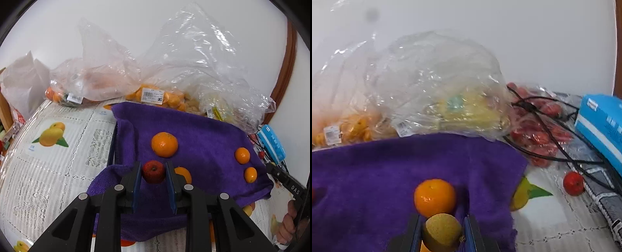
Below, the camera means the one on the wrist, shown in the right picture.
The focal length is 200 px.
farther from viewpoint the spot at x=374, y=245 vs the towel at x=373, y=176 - The towel at x=373, y=176
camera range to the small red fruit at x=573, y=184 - 7.7 in
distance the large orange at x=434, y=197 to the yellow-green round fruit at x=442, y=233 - 3.1 in
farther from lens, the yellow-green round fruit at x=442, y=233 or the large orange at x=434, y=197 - The large orange
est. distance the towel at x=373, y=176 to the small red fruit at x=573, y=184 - 10.0 in
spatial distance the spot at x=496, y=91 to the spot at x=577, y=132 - 5.5 in
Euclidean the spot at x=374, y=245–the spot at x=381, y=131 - 7.2 in
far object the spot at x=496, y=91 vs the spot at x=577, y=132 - The spot at x=577, y=132
